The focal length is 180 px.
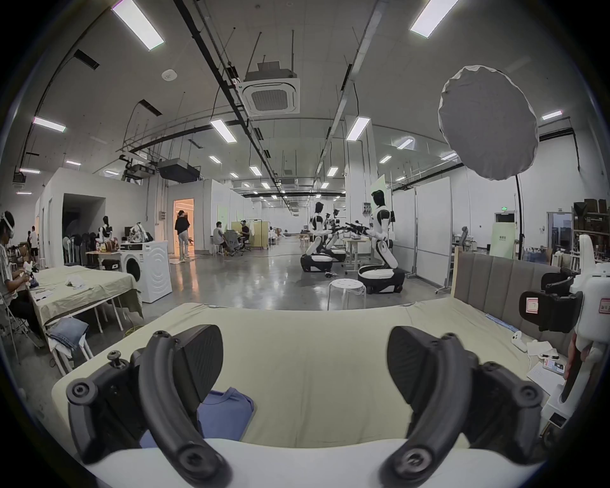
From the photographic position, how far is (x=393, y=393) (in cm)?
38.4

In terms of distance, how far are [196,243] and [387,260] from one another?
23.085 ft

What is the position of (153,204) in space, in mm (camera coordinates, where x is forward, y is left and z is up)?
(5498, 6103, 1633)

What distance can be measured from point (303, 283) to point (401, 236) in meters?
2.463

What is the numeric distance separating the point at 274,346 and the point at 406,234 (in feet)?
12.443

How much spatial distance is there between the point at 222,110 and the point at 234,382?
21.207ft

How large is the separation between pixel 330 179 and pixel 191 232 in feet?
22.210

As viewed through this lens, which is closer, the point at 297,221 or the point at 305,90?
the point at 305,90

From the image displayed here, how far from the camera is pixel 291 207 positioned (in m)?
7.994

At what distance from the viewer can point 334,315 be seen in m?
0.998

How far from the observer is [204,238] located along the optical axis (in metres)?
6.619

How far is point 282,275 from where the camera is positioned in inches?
152.51

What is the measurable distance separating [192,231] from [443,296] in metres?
8.387

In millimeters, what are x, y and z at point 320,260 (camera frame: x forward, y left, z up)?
(3974, -342, -336)

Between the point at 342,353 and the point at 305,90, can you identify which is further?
the point at 305,90

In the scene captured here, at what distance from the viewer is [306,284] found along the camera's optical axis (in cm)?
326.1

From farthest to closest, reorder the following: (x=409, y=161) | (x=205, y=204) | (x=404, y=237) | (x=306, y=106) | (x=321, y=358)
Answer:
(x=409, y=161) → (x=205, y=204) → (x=306, y=106) → (x=404, y=237) → (x=321, y=358)

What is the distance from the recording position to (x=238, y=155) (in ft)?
24.969

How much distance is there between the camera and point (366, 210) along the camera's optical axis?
19.538 feet

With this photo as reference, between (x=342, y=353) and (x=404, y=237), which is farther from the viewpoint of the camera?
(x=404, y=237)

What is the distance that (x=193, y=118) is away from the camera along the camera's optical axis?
14.491ft

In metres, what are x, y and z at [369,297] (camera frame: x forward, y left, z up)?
(2.462, -0.930, -0.764)

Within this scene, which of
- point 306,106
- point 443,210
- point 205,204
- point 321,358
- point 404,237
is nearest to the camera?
point 321,358
